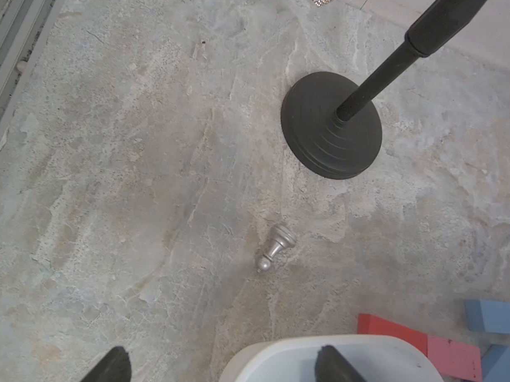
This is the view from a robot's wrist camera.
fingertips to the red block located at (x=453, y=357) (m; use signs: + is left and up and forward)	[-0.20, -0.14, 0.10]
